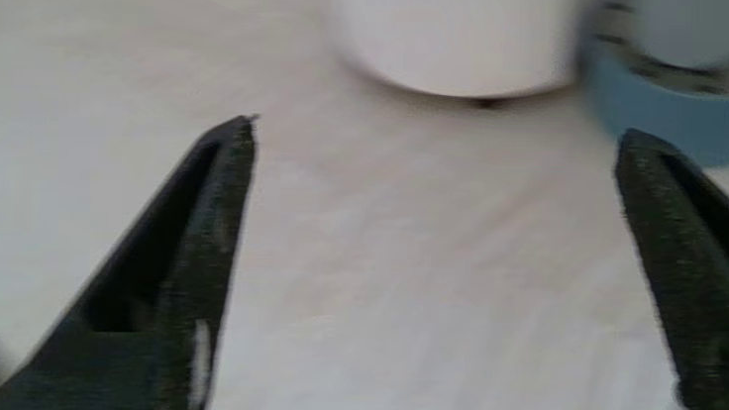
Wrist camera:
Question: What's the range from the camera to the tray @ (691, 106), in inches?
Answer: 13.4 inches

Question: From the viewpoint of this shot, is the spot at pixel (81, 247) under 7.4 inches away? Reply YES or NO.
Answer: NO

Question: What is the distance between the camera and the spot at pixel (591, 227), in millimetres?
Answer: 356 millimetres

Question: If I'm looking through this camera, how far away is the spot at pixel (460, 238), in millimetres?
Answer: 368 millimetres

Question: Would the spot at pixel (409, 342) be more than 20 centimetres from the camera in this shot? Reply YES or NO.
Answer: YES

